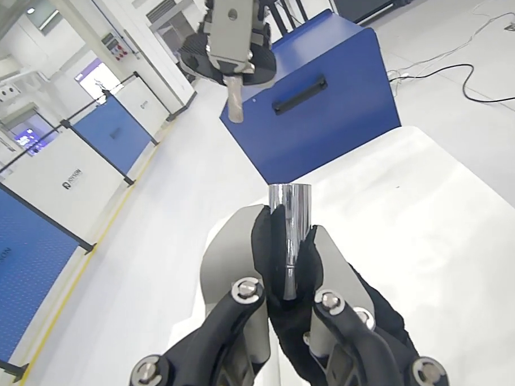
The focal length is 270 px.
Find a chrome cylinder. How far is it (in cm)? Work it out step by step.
Position in the image: (292, 230)
Edges: (289, 183), (291, 299)
Size in pixels = √((291 - 289)² + (299 - 183)²) = 116 px
True size ≈ 4.9 cm
Distance from the camera = focal length · true size / size in pixels = 270 · 4.9 / 116 = 11.4 cm
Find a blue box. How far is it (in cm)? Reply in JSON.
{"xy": [318, 100], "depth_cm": 64.7}
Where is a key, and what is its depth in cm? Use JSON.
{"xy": [235, 100], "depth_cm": 15.5}
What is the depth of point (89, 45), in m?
4.370
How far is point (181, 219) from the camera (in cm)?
237.9
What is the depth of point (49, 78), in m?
4.503
